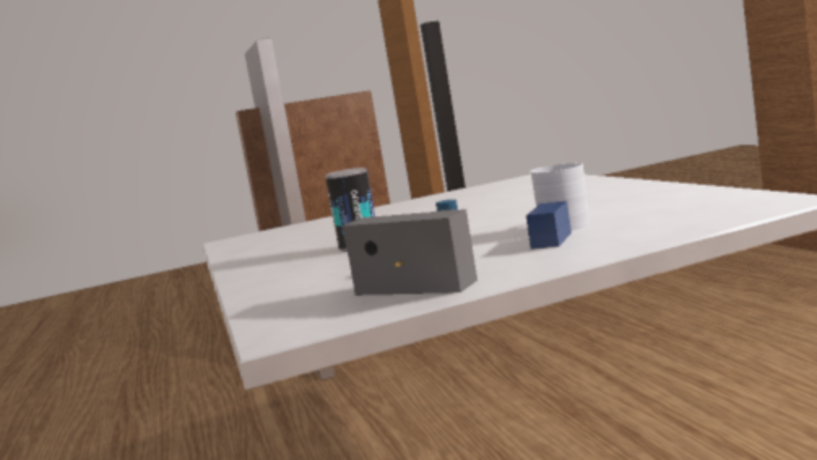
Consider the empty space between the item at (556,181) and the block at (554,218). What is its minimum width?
1.0 cm.
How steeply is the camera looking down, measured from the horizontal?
10 deg.
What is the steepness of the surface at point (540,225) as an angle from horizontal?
90 deg.
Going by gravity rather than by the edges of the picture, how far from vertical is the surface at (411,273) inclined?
0 deg.
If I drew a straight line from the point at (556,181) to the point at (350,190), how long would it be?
31.6 cm.
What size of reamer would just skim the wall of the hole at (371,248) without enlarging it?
1.8 cm.
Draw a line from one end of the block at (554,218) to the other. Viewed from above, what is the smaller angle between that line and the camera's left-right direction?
66 deg.
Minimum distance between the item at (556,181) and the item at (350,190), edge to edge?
25.6 cm.
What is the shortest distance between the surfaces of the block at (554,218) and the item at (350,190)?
27.5 cm.
